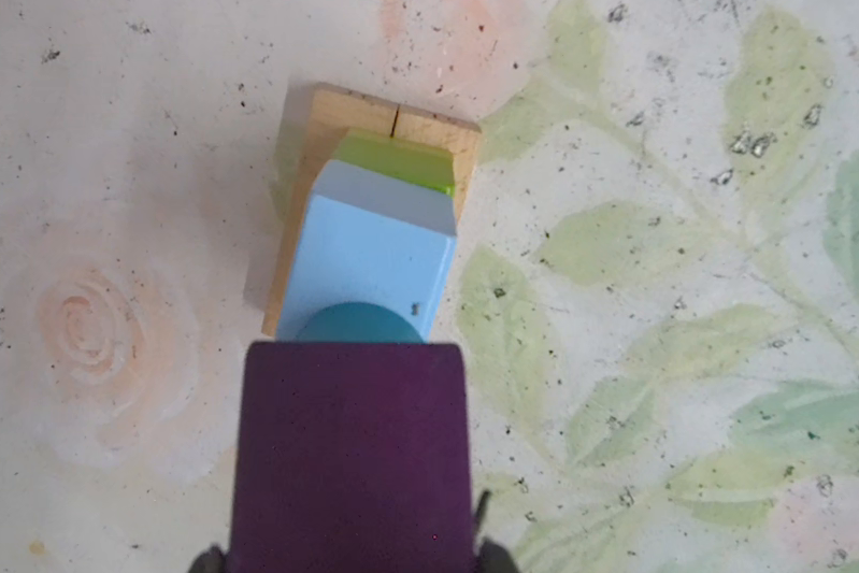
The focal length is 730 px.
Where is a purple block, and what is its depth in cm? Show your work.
Pixel: (352, 545)
Edges: (230, 540), (473, 544)
Size in pixels = √((473 − 230)² + (544 − 540)²) = 243 px
True size ≈ 2.9 cm
Distance from the camera = focal length × true size ÷ size in pixels = 730 × 2.9 ÷ 243 = 8.7 cm
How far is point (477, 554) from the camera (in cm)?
8.9
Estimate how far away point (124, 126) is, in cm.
23.2
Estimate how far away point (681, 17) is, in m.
0.207
